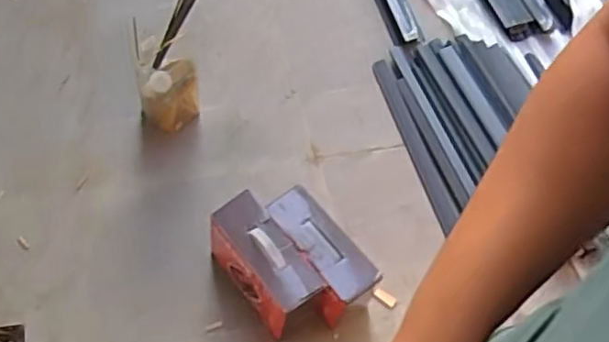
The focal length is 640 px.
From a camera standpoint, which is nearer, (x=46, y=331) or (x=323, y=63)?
(x=46, y=331)

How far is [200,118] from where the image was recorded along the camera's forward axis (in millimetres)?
1609

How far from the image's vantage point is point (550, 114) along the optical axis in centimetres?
42.6

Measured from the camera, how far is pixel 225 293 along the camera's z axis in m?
1.442

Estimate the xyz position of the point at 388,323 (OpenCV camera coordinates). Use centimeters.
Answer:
(17.1, 31.9, 142.6)

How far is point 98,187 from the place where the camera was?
1499mm

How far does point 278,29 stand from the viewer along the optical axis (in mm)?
1821

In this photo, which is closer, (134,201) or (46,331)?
(46,331)

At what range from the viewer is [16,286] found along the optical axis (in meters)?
1.378

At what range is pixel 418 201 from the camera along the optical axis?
5.150 ft

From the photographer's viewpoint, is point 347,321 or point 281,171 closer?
point 347,321

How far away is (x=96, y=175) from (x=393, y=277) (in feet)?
2.408

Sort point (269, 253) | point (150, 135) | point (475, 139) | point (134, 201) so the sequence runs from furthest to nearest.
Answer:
point (475, 139), point (150, 135), point (134, 201), point (269, 253)

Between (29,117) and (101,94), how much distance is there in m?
0.189

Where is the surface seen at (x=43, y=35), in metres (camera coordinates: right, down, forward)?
(-0.696, -0.362, 1.611)

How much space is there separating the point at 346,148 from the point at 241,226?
1.492 ft

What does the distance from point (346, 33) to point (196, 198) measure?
26.65 inches

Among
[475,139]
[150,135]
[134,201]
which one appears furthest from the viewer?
[475,139]

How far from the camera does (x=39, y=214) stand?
146.1cm

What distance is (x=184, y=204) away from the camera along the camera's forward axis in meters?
1.519

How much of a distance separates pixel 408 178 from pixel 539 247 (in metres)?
1.164

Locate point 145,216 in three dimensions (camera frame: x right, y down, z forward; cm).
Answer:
(-37.8, 11.0, 149.4)

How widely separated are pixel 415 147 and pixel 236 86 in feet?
1.680
